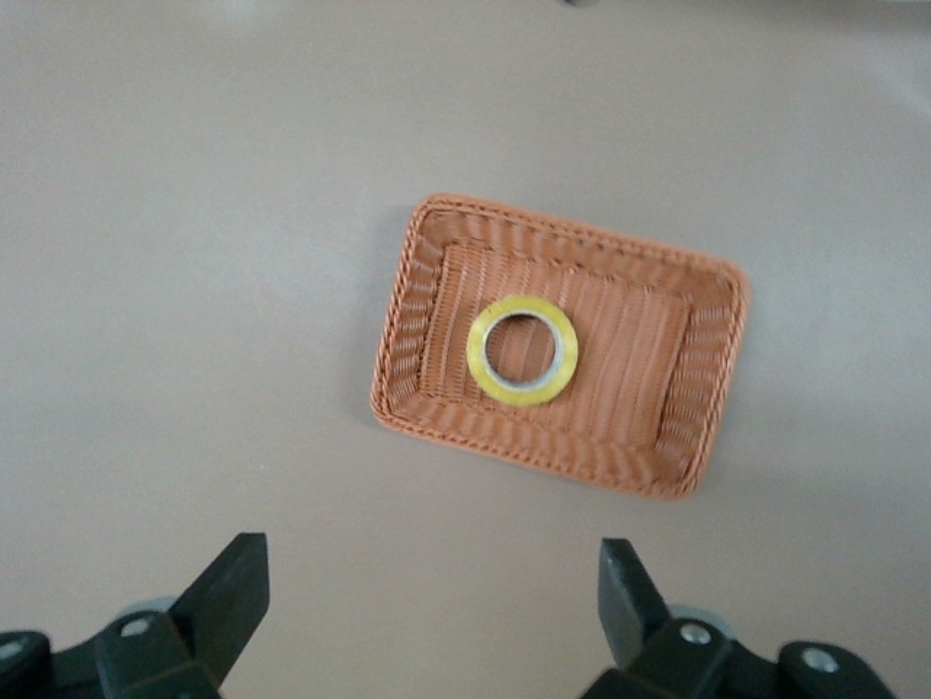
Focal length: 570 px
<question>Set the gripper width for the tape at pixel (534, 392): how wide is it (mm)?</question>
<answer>About 113 millimeters</answer>
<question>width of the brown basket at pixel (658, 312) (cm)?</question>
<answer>About 34.0 centimeters</answer>
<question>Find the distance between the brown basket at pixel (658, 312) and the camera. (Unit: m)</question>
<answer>About 0.607 meters</answer>
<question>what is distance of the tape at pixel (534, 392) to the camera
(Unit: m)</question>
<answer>About 0.586 meters</answer>
